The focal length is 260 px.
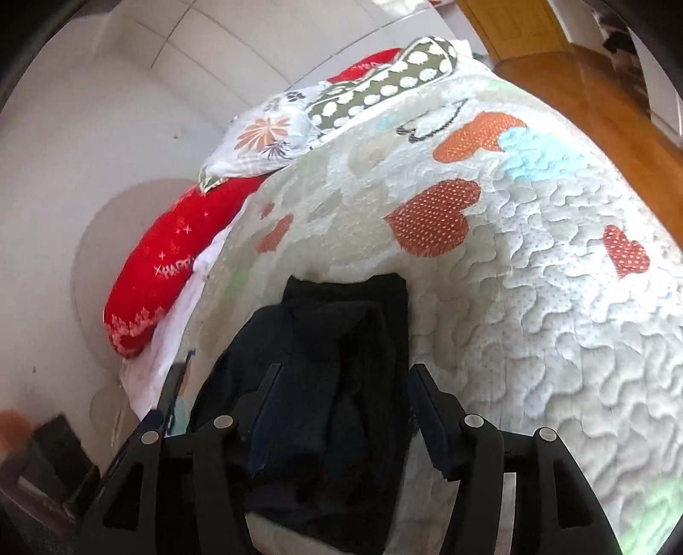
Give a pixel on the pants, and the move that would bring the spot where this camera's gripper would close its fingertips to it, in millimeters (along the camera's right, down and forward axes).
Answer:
(342, 342), offset (-2, -10, 43)

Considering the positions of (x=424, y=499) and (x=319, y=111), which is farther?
(x=319, y=111)

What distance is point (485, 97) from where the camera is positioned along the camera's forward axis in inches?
9.58

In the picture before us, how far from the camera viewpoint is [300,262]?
320 millimetres

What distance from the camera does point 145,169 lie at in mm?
1340

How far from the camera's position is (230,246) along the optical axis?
58.8cm

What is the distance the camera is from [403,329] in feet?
0.56

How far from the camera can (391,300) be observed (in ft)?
0.61

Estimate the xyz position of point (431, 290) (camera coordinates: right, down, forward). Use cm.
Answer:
(6.2, -0.9, 17.7)

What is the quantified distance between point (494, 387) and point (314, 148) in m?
0.66

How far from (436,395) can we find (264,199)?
62.8cm

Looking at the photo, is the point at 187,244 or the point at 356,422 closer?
the point at 356,422

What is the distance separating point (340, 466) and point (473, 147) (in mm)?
294

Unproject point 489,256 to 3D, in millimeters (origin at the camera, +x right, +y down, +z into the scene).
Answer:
(100, -32, 158)

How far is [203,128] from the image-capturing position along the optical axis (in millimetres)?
1762

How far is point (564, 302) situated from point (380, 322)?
4.70 inches

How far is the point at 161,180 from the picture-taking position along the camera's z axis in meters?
1.46

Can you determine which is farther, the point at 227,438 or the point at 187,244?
the point at 187,244
